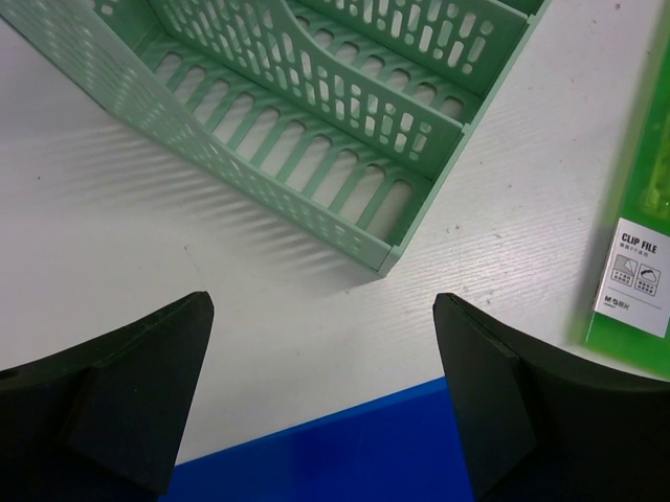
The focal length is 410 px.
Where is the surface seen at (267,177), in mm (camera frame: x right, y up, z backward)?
(-37, 42, -217)

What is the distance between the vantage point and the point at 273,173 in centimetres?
30.6

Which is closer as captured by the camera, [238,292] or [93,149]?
[238,292]

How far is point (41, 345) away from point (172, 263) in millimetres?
109

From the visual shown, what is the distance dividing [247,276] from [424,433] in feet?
0.530

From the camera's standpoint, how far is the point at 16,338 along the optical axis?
0.289m

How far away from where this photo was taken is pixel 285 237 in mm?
298

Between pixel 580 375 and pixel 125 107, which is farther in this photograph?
pixel 125 107

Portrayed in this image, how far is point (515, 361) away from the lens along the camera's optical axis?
0.083 metres

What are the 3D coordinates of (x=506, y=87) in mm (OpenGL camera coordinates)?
(131, 132, -316)

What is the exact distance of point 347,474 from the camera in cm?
26.6

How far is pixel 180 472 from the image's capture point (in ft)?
0.884

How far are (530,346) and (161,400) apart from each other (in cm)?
9.4

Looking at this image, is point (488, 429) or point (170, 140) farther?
point (170, 140)

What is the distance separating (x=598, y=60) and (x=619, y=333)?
0.212 m

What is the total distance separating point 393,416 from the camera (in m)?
0.273

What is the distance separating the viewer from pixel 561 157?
1.001 ft

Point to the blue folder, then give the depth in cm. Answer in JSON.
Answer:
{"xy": [367, 460], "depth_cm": 26.8}
